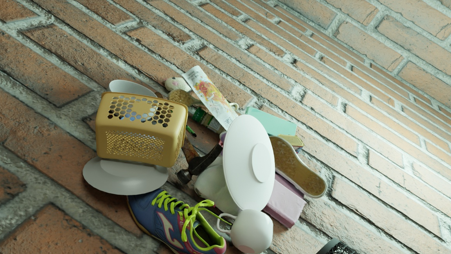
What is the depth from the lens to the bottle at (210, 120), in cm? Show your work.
Opposite edges: (195, 110), (224, 131)
True size across the view ≈ 10.5 cm
Size in the image = √((224 - 195)² + (131 - 110)²) = 36 px
Focal length ≈ 360 px
Depth = focal length × true size / size in the image = 360 × 10.5 / 36 = 105.0 cm
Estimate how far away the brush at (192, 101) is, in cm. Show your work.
Opposite edges: (168, 93), (237, 110)
True size across the view ≈ 21.7 cm
Size in the image = √((237 - 168)² + (110 - 93)²) = 71 px
Depth = focal length × true size / size in the image = 360 × 21.7 / 71 = 110.0 cm
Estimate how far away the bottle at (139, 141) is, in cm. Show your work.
Opposite edges: (107, 138), (163, 146)
True size across the view ≈ 13.6 cm
Size in the image = √((163 - 107)² + (146 - 138)²) = 57 px
Depth = focal length × true size / size in the image = 360 × 13.6 / 57 = 85.9 cm
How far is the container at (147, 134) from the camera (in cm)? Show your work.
Opposite edges: (95, 122), (185, 135)
True size across the view ≈ 19.7 cm
Size in the image = √((185 - 95)² + (135 - 122)²) = 91 px
Depth = focal length × true size / size in the image = 360 × 19.7 / 91 = 77.9 cm
